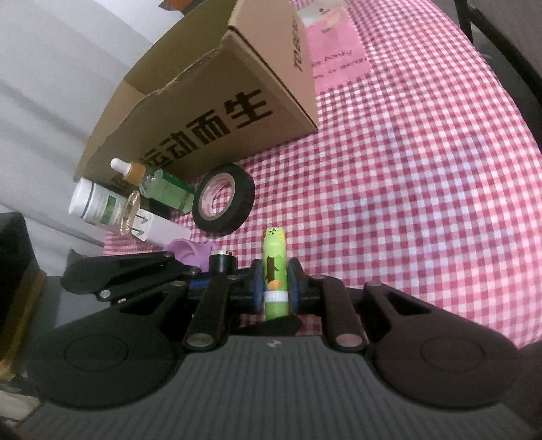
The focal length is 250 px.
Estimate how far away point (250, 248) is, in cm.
19.7
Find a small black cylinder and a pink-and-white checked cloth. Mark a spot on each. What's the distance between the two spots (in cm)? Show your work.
Small black cylinder: at (223, 262), depth: about 17.3 cm
Pink-and-white checked cloth: at (415, 188), depth: about 14.2 cm
Offset across the image: about 13.4 cm
Depth offset = 17.3 - 14.2 = 3.1 cm
Distance = sqrt(offset across the image^2 + depth offset^2) = sqrt(13.4^2 + 3.1^2) = 13.8 cm
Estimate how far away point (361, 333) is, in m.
0.060
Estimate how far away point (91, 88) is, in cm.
102.1
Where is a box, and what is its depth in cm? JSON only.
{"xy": [223, 89], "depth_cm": 15.5}
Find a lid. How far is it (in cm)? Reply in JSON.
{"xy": [81, 196], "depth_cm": 24.0}
